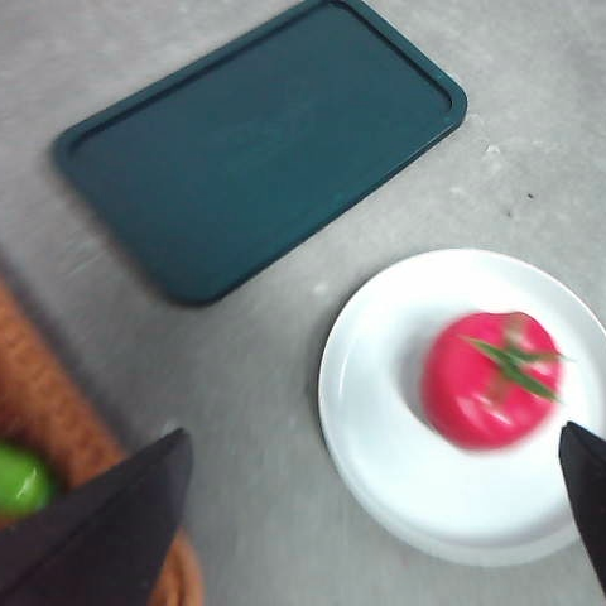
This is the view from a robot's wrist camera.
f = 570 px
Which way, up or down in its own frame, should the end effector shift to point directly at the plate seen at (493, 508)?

Down.

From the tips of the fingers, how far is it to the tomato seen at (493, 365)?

~7.2 in.

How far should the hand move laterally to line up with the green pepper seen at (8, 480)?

Left: 6.9 in.

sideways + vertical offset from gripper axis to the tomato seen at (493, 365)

Right: 2.3 in, down: 2.5 in.

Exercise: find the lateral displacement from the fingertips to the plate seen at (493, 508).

Right: 2.5 in.

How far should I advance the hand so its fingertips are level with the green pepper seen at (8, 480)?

~4.7 in.

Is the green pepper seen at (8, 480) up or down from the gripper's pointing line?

Down.

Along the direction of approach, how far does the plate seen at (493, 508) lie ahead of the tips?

~6.4 in.

